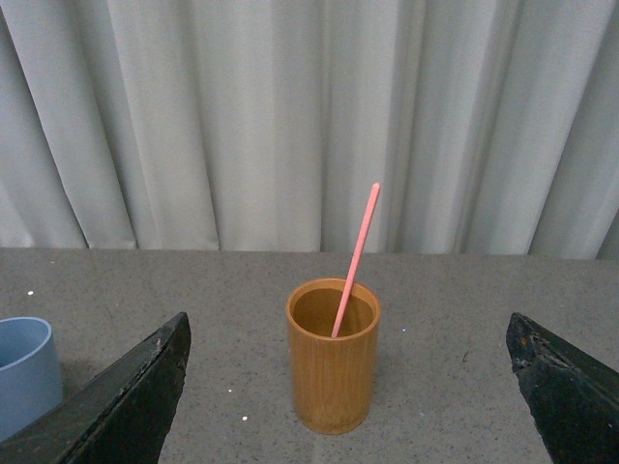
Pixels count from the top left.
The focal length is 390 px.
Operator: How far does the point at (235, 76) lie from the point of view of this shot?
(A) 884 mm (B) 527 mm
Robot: (B) 527 mm
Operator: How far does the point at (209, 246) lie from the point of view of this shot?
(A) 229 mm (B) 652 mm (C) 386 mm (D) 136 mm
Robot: (B) 652 mm
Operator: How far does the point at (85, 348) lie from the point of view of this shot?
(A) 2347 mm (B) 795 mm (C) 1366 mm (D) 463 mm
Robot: (D) 463 mm
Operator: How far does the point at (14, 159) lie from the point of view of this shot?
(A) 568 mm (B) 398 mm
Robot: (A) 568 mm
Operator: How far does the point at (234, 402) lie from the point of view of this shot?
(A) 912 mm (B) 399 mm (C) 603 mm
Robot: (B) 399 mm
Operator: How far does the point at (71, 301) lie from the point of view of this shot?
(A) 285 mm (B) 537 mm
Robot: (B) 537 mm
